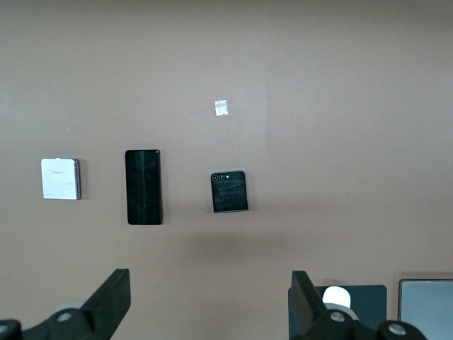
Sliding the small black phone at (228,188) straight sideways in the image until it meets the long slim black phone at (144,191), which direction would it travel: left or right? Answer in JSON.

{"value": "left"}

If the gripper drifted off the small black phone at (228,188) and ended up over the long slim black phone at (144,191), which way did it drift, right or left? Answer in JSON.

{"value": "left"}

